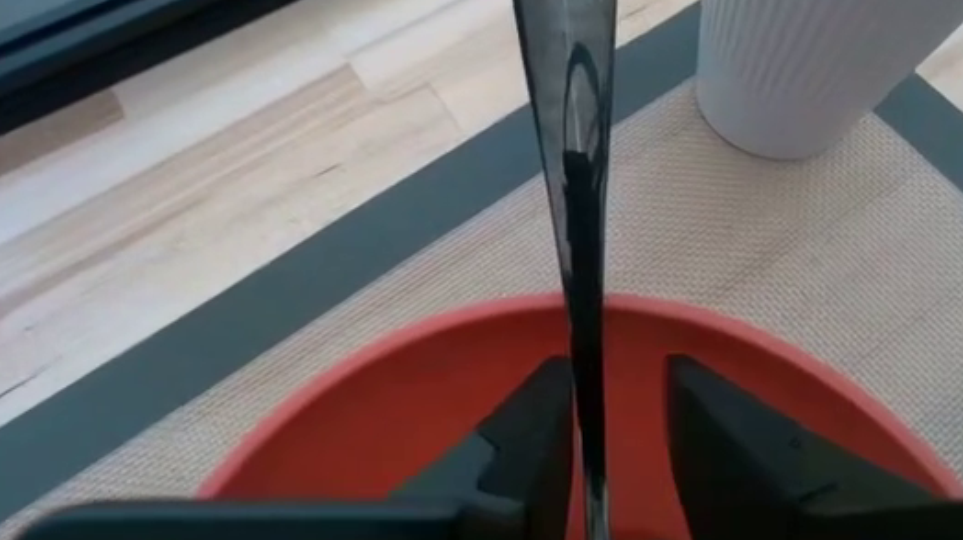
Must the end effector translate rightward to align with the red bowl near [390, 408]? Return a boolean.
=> False
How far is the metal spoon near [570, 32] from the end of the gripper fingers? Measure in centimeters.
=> 6.1cm from the fingertips.
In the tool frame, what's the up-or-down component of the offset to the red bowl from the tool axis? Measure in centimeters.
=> You need 0.8cm down.
